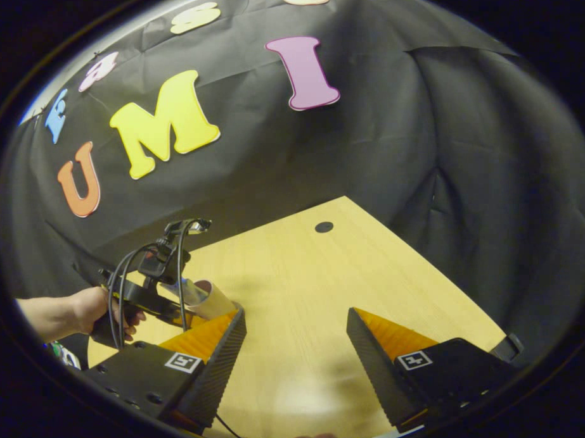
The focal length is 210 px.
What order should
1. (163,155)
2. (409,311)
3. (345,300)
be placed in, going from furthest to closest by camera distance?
(163,155), (345,300), (409,311)

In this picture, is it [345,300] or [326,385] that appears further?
[345,300]

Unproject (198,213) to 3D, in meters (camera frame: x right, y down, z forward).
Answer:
(-0.309, -0.027, 0.643)

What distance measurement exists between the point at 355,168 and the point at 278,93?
37.9 centimetres

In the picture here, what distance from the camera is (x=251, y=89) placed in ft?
1.665

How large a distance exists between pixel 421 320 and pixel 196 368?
36.0cm

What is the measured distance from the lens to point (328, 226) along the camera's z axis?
611 millimetres

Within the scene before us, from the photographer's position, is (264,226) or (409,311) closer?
(409,311)

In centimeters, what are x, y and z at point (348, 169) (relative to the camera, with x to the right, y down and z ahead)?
(18.8, -19.5, 67.5)

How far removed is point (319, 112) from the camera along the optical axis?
1.883 feet

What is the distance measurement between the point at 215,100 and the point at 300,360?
757 mm

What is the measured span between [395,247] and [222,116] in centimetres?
62.6

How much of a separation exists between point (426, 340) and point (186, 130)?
71.7 centimetres

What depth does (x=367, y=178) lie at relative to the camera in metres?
0.700

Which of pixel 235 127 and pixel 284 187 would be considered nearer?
pixel 235 127

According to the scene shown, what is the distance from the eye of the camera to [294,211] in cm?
71.2

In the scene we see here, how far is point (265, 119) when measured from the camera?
1.837ft

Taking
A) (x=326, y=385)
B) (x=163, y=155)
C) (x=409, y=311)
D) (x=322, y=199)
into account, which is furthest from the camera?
(x=322, y=199)

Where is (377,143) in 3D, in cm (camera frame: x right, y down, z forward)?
(29.3, -30.4, 64.6)

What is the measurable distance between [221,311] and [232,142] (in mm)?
516

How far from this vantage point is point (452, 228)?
28.18 inches

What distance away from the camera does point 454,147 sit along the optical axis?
1.901ft

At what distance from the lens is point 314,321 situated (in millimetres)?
341
